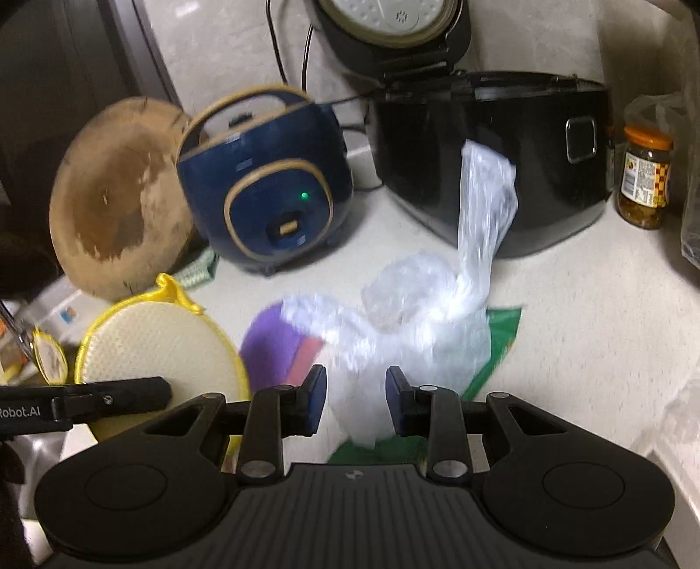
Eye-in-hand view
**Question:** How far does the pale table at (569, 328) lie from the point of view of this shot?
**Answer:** 0.229 metres

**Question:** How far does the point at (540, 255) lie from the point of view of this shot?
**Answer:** 0.304 metres

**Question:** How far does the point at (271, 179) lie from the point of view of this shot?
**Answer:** 0.312 metres

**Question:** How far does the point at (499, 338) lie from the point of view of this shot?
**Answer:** 0.237 metres

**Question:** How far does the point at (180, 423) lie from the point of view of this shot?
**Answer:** 0.076 metres

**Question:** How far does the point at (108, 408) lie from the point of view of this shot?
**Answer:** 0.120 metres

